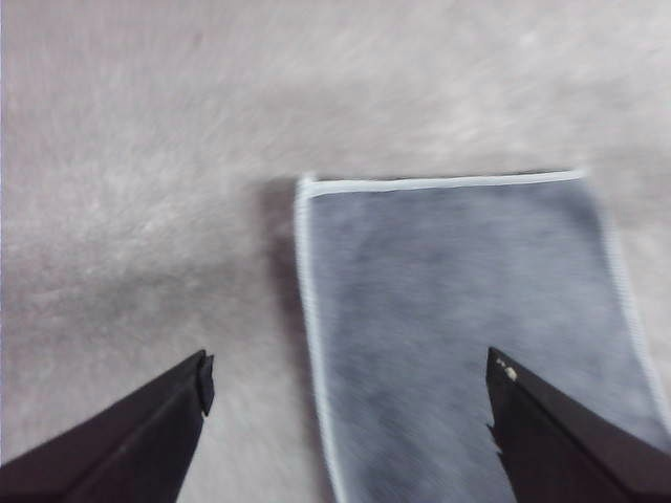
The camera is 21.9cm above the work surface.
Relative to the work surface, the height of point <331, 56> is 0.0cm.
